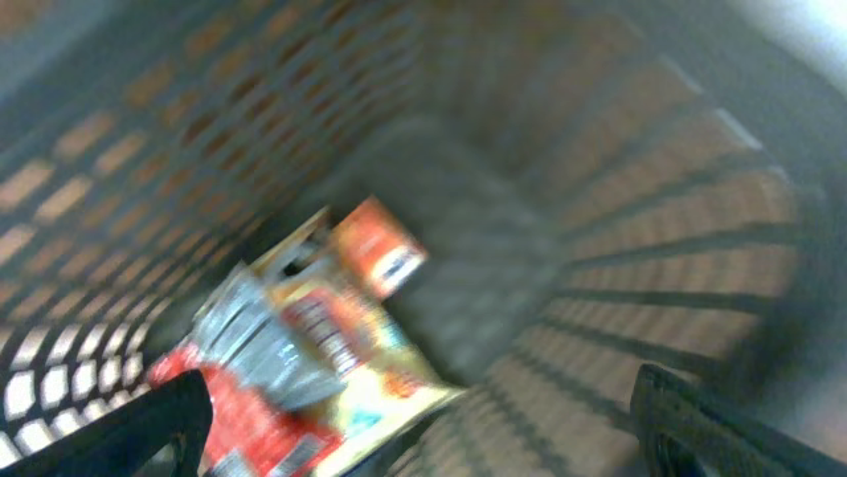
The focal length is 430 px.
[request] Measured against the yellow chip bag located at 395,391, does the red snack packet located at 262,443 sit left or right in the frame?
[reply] Left.
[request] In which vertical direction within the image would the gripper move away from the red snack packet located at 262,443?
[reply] Up.
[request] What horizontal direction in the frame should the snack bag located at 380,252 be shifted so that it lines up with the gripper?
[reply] Right.
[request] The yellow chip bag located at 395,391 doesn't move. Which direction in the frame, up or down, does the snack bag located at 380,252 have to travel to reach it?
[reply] Down.
